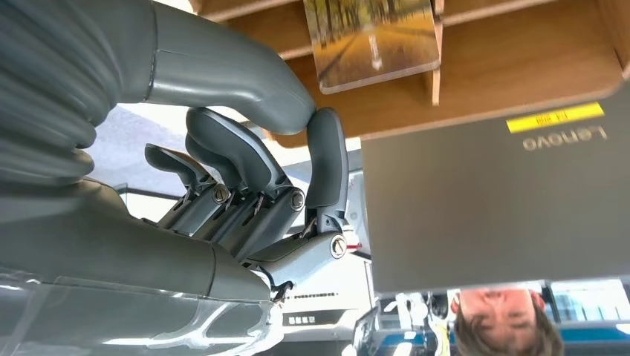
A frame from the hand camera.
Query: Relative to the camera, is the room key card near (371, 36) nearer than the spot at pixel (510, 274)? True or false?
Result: true
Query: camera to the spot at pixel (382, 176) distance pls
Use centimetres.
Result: 33.1 cm
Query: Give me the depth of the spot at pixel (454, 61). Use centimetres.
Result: 19.4 cm
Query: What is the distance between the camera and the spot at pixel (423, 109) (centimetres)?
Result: 19.0 cm
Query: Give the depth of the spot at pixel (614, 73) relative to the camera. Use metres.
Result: 0.171 m
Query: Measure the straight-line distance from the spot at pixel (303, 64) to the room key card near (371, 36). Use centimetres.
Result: 7.3 cm
